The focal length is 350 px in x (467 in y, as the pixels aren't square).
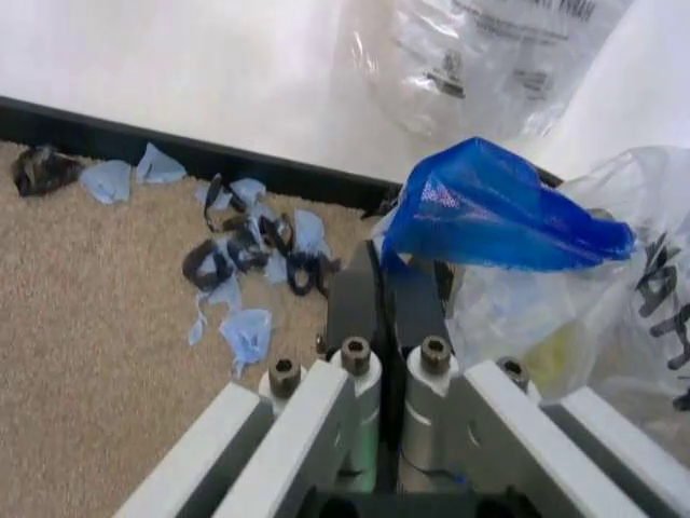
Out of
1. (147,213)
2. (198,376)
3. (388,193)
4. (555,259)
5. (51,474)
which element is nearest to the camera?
(555,259)

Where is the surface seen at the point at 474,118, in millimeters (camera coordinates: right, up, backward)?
(139, 114, -367)

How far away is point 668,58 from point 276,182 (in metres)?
0.567

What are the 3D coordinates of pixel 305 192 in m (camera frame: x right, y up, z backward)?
(-0.057, 0.080, -0.542)

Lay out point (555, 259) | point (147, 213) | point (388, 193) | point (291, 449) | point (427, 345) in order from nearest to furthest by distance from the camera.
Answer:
point (291, 449) → point (427, 345) → point (555, 259) → point (147, 213) → point (388, 193)

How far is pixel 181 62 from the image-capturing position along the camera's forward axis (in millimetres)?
404

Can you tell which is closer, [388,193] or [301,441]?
[301,441]

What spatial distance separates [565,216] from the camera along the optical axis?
0.430 ft

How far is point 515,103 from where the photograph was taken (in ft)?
1.314

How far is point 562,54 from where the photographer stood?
0.404m

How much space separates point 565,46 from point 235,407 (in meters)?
0.476

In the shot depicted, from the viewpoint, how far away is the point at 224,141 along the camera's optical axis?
0.479 metres

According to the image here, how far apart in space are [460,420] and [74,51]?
0.486m

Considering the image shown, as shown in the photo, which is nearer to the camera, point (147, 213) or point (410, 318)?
point (410, 318)

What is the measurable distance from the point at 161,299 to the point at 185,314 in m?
0.032

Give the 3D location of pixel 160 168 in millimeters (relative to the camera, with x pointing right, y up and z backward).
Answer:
(-248, 95, -471)

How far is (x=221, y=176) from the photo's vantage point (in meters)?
0.497

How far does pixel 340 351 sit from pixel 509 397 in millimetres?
39

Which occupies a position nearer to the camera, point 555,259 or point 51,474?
point 555,259

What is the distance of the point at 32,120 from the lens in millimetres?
423

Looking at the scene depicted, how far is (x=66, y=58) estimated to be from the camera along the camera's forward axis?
0.385 meters

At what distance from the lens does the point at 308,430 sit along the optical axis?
0.212ft

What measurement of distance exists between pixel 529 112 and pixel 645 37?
18.6cm
